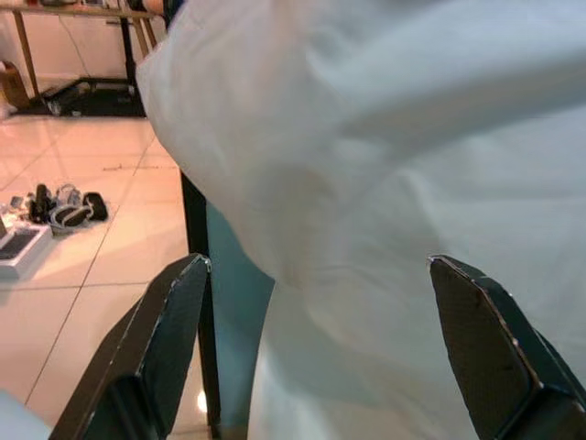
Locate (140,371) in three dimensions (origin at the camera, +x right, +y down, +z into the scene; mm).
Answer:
(-27, 27, 65)

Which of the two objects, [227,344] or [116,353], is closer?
[116,353]

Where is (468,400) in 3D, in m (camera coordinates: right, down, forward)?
(0.041, 0.043, 0.088)

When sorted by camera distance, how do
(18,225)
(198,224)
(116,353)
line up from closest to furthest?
(116,353)
(198,224)
(18,225)

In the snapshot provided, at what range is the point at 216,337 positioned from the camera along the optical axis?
0.635 metres

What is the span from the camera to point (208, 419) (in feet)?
2.577

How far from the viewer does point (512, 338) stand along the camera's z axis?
7.3 centimetres

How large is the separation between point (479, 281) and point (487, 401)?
0.084ft

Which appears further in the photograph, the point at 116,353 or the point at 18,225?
the point at 18,225

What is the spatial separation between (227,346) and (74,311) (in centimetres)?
56.0

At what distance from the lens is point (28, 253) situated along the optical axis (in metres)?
1.028

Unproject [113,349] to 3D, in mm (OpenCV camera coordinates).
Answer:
(-35, 25, 70)

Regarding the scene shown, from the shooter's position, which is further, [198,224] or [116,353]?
[198,224]

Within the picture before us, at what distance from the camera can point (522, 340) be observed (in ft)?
0.237

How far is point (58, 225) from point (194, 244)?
79.9 centimetres

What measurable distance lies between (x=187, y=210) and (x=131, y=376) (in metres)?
0.442

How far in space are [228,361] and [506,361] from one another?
2.190 feet

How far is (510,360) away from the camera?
7.2 cm

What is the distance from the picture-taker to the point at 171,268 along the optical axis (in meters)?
0.100

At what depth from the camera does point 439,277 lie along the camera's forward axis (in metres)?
0.105

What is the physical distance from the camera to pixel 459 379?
9.3cm

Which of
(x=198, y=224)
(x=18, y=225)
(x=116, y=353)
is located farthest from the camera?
(x=18, y=225)

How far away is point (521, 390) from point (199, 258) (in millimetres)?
82
